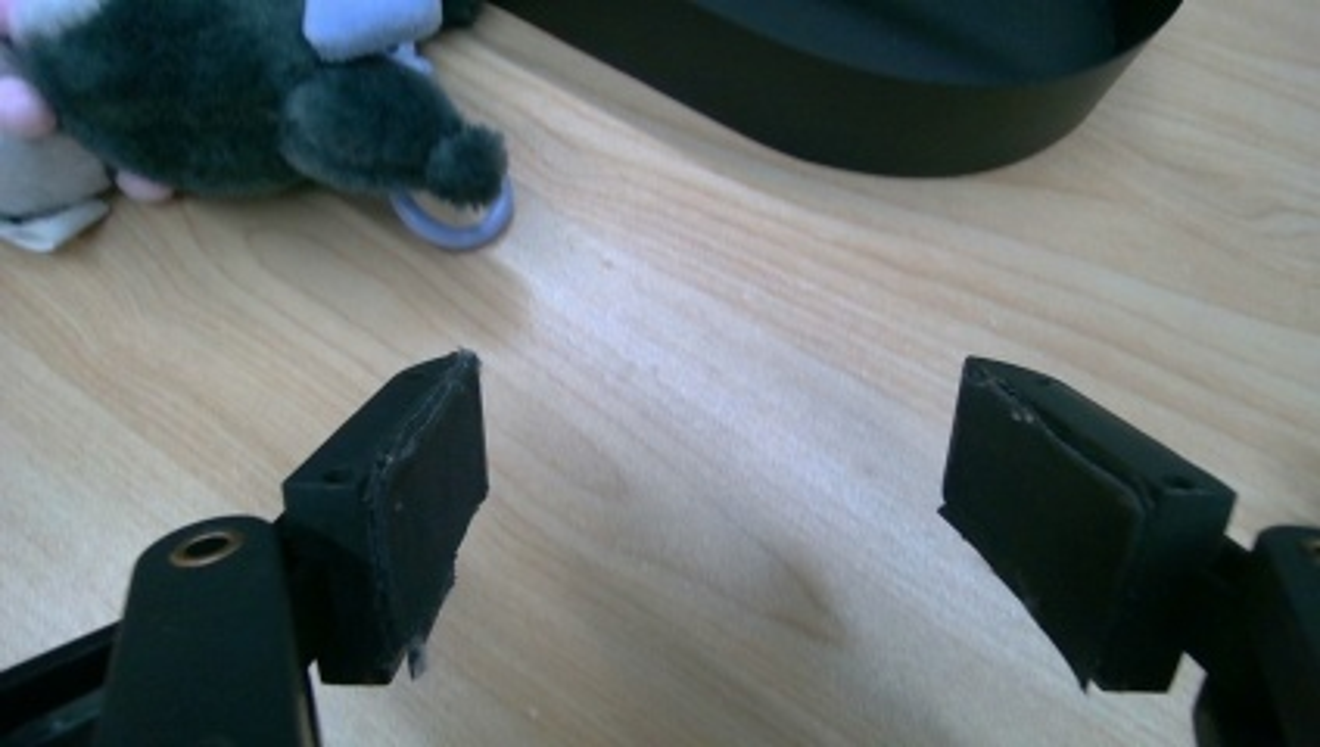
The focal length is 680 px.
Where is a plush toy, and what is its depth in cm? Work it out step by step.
Location: (231, 98)
Endpoints: (63, 124), (474, 124)
Size in the image = 474 − 63 = 411 px
Real size ≈ 7.2 cm
Distance = focal length × real size / size in the image = 680 × 7.2 / 411 = 11.9 cm
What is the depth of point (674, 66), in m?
0.169
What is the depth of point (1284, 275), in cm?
16.6
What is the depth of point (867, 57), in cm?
18.6
